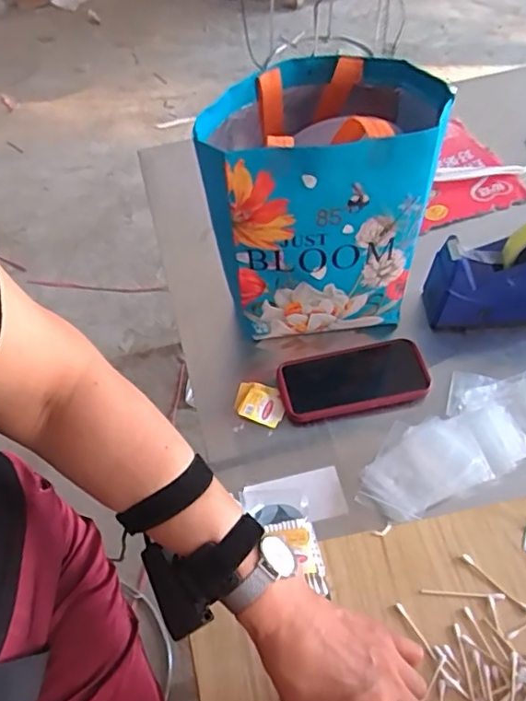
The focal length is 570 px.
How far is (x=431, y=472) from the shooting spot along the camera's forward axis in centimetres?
58.7

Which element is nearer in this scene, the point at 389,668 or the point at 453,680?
the point at 389,668

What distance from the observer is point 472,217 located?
0.879 m

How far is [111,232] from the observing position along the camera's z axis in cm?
166.2

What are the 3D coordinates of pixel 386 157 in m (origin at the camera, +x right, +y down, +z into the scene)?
(0.112, -0.172, 0.574)

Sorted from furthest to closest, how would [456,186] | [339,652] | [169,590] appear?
[456,186], [169,590], [339,652]

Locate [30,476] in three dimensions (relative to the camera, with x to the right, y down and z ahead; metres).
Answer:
(-0.203, 0.111, 0.473)

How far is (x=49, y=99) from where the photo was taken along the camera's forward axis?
204.7 centimetres

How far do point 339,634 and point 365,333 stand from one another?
45.7cm

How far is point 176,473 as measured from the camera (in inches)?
14.64

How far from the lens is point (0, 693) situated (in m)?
0.315

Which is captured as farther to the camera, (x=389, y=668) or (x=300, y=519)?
(x=300, y=519)

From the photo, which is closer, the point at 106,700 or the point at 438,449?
the point at 106,700

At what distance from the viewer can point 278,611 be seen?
1.158 feet

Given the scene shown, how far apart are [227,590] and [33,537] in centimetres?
16.7

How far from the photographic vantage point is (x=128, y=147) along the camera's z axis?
1811 mm

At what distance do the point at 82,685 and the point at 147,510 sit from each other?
0.145m

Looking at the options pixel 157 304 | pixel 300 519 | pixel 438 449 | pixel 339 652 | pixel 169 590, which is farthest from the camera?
pixel 157 304

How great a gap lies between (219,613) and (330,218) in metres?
0.399

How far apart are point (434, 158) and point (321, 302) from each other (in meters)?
0.187

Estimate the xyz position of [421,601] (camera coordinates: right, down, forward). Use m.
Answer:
(0.139, 0.220, 0.473)

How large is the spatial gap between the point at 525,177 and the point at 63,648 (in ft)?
2.964

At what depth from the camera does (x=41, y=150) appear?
1932 millimetres
